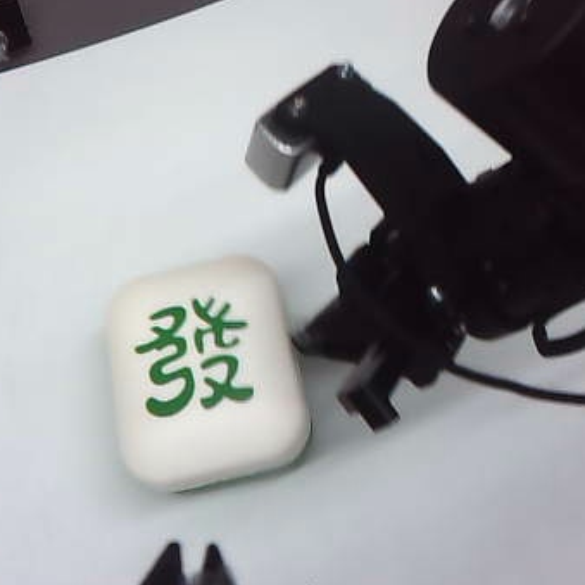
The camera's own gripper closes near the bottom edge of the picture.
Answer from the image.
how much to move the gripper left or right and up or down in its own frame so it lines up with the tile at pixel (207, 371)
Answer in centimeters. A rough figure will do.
left: 2 and down: 15
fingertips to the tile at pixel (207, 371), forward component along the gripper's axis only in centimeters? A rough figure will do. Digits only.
23
